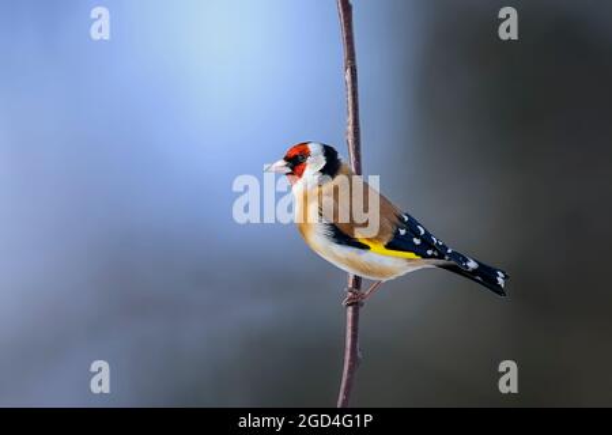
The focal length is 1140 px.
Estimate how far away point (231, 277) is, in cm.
65.0
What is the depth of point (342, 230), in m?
0.537
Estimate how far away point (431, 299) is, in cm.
64.5
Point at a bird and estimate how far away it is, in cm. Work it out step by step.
Position in the image: (358, 237)
Opposite edges: (268, 166), (505, 294)
Size in pixels = √((505 − 268)² + (294 − 166)²) = 269 px
Physical size ≈ 12.7 cm
Depth = focal length × physical size ÷ size in pixels = 1140 × 12.7 ÷ 269 = 53.8 cm
